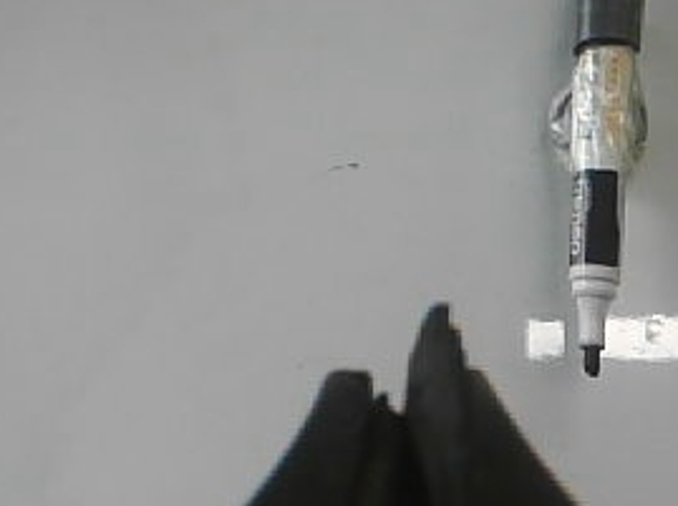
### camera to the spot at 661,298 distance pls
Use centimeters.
Roughly 37.0 cm

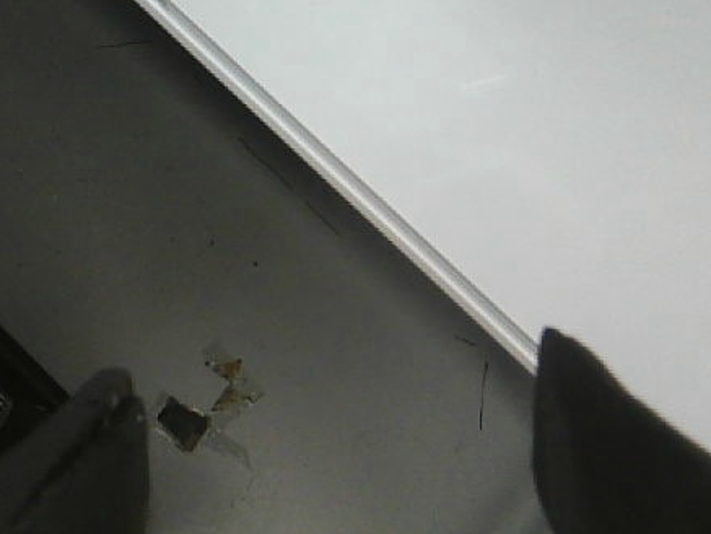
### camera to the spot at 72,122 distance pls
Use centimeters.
Roughly 109.1 cm

